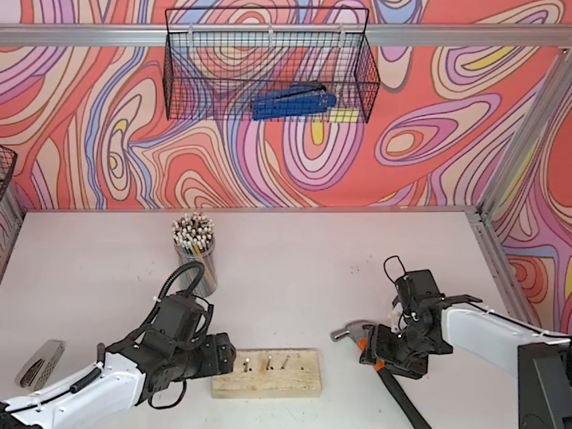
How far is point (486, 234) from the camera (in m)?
1.226
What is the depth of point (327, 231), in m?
1.244
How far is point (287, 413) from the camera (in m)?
0.904
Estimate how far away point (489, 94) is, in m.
1.033
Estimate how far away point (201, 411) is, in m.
0.917
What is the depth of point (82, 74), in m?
0.993
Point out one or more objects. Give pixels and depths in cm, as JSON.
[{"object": "grey stapler", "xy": [36, 369], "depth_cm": 93.4}, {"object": "blue tool in basket", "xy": [279, 102], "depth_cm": 83.4}]
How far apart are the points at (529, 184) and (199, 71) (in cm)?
77.2
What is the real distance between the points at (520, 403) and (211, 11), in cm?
80.1
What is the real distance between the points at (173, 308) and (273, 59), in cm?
57.0
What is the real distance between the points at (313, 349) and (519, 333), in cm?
44.0
